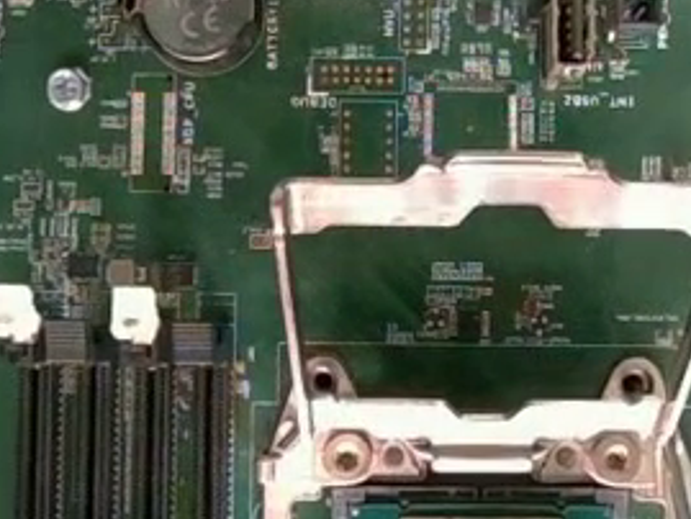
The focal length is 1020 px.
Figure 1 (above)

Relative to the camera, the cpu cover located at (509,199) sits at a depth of 12.8 cm.
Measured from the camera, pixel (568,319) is 18.0 cm away.
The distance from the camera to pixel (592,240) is 18.0 cm.
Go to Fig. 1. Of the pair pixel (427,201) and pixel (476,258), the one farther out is pixel (476,258).
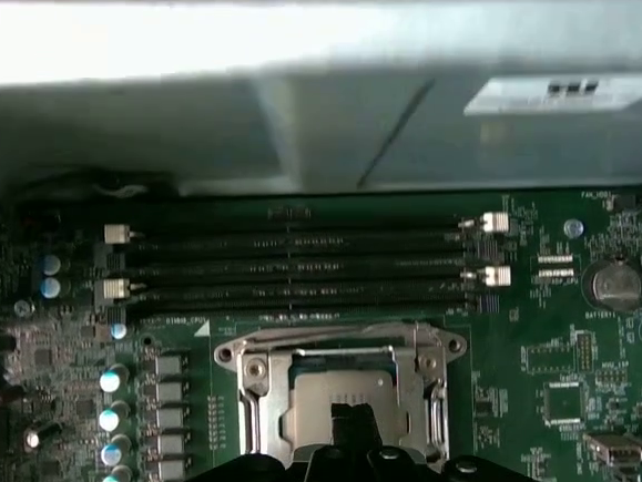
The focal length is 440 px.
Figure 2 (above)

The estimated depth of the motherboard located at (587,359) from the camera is 18.2 cm.
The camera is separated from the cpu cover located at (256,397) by 17.4 cm.
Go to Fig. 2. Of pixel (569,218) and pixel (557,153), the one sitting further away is pixel (569,218).
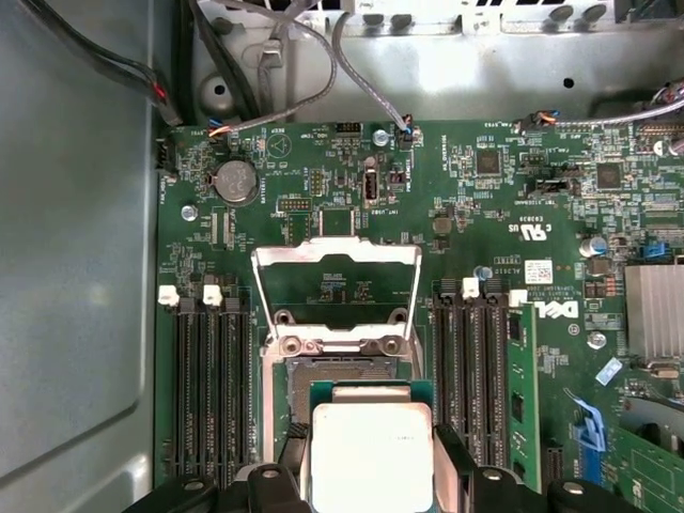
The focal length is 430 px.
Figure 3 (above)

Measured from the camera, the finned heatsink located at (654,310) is 18.7 cm away.
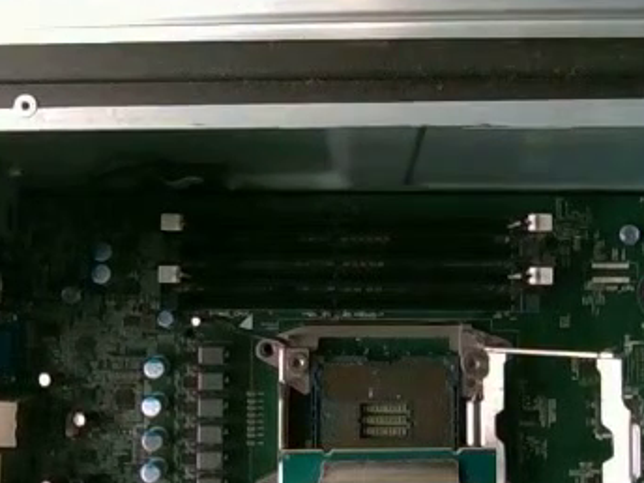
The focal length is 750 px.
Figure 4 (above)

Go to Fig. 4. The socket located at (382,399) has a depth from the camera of 29.3 cm.
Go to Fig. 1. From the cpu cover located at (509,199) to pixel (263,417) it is 7.3 cm.
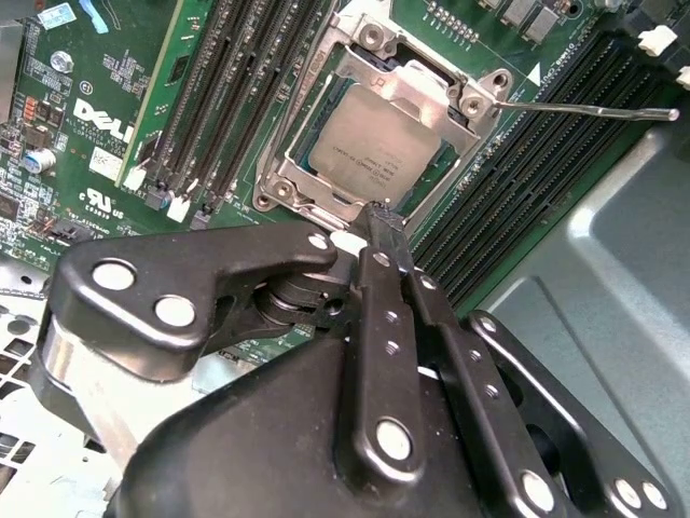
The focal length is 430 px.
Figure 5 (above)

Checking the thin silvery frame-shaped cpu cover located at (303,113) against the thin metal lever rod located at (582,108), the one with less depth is the thin metal lever rod.
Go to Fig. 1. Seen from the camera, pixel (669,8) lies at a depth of 18.2 cm.
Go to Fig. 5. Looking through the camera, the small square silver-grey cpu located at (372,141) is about 16.8 cm away.
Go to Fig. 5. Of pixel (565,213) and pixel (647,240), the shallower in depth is pixel (647,240).
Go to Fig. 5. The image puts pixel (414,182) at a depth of 17.7 cm.
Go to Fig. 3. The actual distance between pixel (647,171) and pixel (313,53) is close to 17.8 cm.
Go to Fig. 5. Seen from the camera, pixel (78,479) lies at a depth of 16.7 cm.
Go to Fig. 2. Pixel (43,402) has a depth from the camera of 17.7 cm.
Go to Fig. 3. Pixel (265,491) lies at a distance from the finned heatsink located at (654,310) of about 18.4 cm.
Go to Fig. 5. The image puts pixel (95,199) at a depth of 19.4 cm.
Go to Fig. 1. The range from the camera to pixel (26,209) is 18.7 cm.
